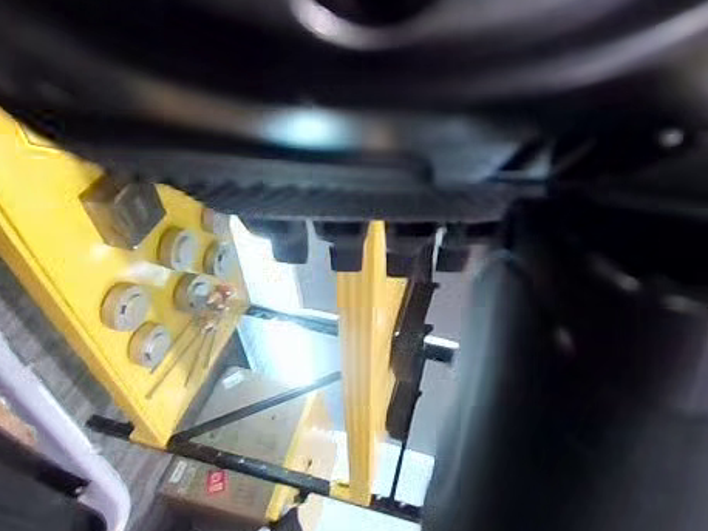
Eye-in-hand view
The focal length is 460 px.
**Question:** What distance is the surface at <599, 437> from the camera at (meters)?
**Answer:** 0.046m.

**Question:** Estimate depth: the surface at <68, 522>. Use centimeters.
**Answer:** 40.9cm.

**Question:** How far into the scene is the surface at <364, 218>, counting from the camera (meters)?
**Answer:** 0.082m.

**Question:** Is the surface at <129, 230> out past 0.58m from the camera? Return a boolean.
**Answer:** True

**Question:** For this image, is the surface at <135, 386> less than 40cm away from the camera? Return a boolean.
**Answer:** False

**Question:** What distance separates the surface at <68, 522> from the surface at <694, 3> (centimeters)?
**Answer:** 53.0cm.

